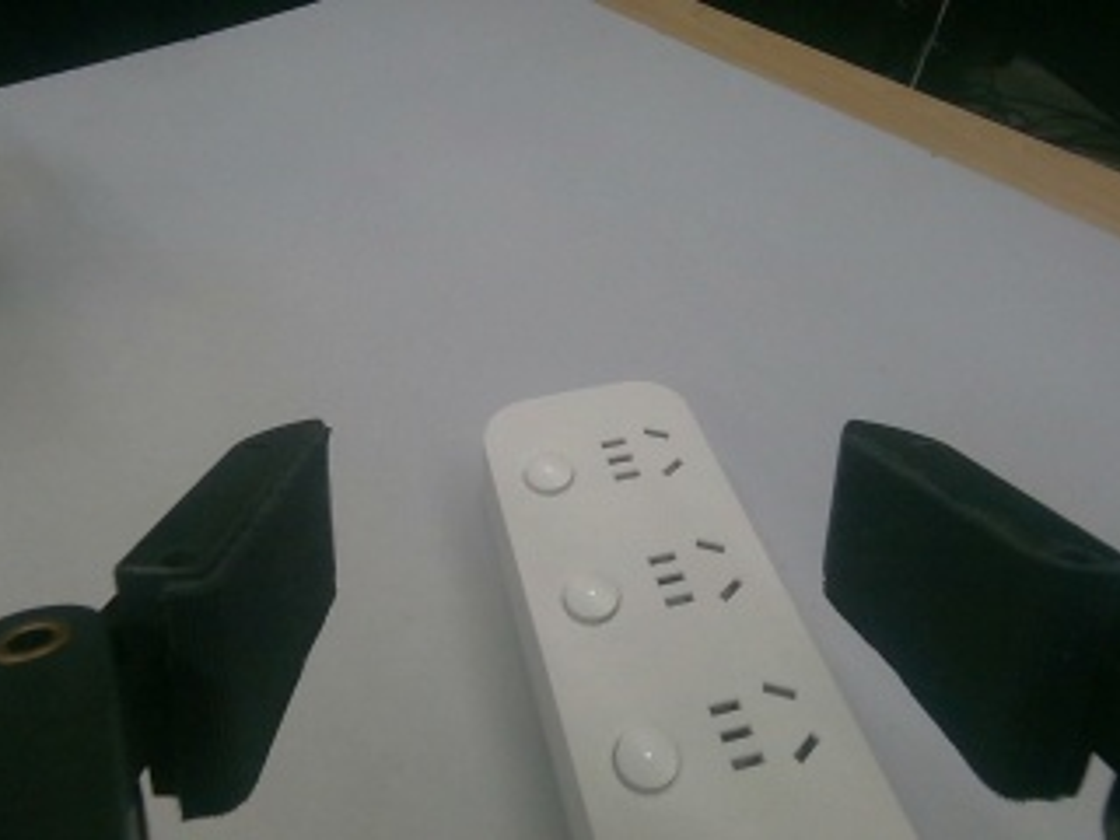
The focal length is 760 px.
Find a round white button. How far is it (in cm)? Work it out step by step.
Position in the image: (649, 761)
Edge pixels: (623, 781), (668, 736)
Size in the image = sqrt((668 - 623)^2 + (781 - 736)^2) = 64 px
Real size: about 1.4 cm
Distance = focal length * real size / size in the image = 760 * 1.4 / 64 = 16.6 cm
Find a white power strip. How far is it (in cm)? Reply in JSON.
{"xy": [705, 740], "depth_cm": 17.5}
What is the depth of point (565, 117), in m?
0.44
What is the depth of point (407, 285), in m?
0.34
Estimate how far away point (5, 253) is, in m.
0.36
